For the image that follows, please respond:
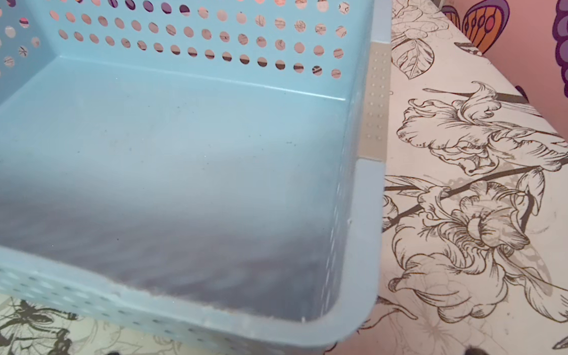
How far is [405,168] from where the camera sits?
239mm

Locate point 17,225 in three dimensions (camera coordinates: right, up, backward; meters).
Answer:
(-0.157, -0.027, -0.205)

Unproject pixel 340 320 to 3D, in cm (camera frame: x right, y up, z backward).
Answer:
(1.6, -3.7, -9.5)

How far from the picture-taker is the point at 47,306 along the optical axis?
175 millimetres

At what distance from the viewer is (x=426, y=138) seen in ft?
0.84

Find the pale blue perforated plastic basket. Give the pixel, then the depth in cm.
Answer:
(185, 16), 26.9 cm

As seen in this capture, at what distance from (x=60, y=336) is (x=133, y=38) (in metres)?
0.22

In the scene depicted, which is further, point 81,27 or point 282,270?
point 81,27

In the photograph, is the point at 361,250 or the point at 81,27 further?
the point at 81,27

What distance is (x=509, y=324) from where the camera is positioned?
0.17 m

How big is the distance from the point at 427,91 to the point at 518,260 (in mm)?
151

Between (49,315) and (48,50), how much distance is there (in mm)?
234

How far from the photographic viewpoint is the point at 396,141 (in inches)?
10.07

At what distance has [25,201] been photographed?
0.712ft

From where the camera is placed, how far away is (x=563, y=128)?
0.30 metres

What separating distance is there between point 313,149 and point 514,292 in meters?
0.15

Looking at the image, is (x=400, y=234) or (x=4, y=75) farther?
(x=4, y=75)

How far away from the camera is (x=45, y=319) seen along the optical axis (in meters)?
0.17
